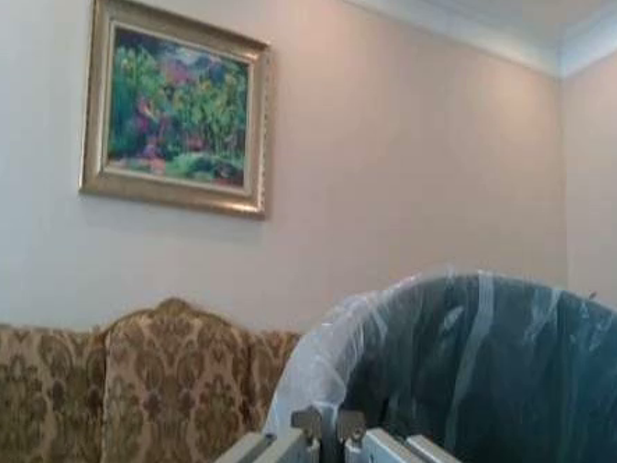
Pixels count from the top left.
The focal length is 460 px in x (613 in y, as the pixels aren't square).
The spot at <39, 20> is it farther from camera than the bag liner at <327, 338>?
yep
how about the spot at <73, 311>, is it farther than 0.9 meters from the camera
yep
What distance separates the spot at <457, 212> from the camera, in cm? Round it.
Its depth is about 269 centimeters.
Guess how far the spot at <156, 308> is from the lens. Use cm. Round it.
It's 183 centimeters away.
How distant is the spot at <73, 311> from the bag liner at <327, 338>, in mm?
My estimate is 1790 millimeters.
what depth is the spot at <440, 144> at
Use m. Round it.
Depth: 2.68 meters.
